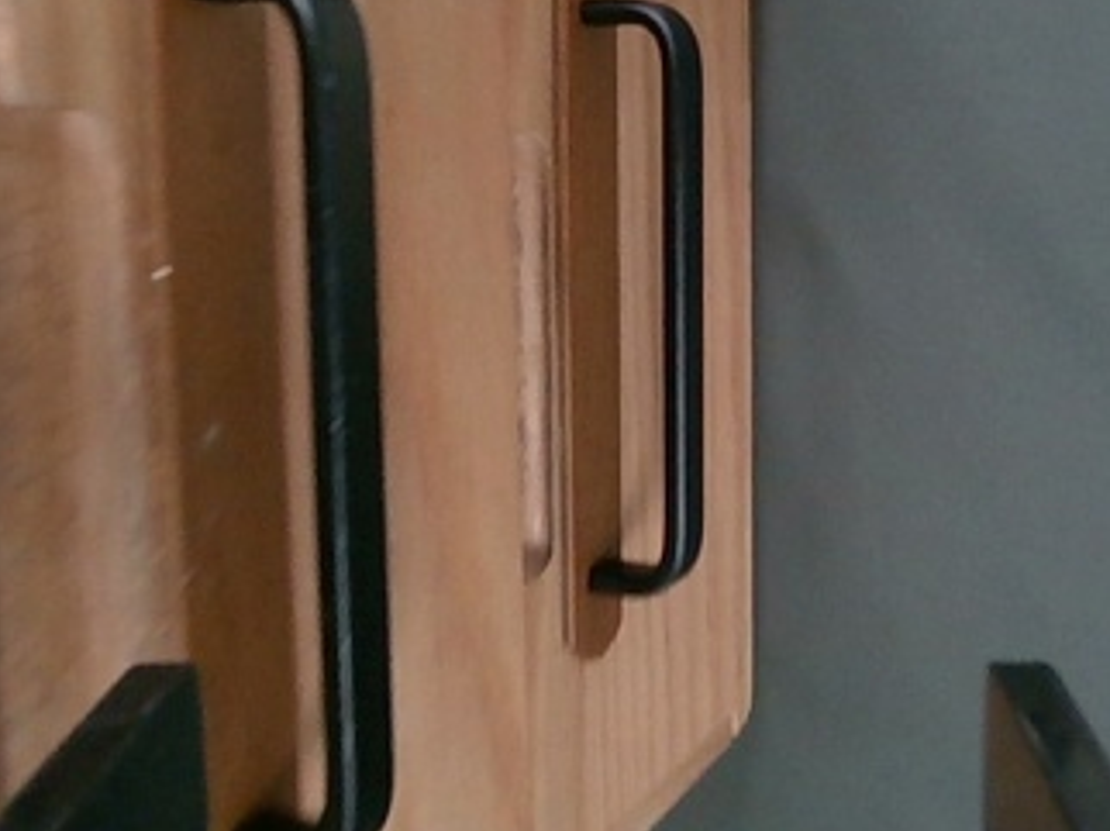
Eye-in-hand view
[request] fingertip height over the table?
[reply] The tool tip's height over the table is 32.1 cm.
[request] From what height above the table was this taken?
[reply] The camera is 45.0 cm above the table.
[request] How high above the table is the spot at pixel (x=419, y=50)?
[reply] The spot at pixel (x=419, y=50) is 20.2 cm above the table.
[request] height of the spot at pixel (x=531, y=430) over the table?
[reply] Measured up from the table, the spot at pixel (x=531, y=430) is at 15.7 cm.
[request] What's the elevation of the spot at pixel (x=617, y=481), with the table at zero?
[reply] Measured up from the table, the spot at pixel (x=617, y=481) is at 11.5 cm.
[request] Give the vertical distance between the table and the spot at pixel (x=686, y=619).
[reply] Measured up from the table, the spot at pixel (x=686, y=619) is at 6.8 cm.
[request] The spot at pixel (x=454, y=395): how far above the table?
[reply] Measured up from the table, the spot at pixel (x=454, y=395) is at 19.2 cm.
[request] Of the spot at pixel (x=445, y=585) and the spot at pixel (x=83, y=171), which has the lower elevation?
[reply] Of the spot at pixel (x=445, y=585) and the spot at pixel (x=83, y=171), the spot at pixel (x=445, y=585) is lower.
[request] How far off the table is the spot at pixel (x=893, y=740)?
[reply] The spot at pixel (x=893, y=740) is 0.0 cm above the table.
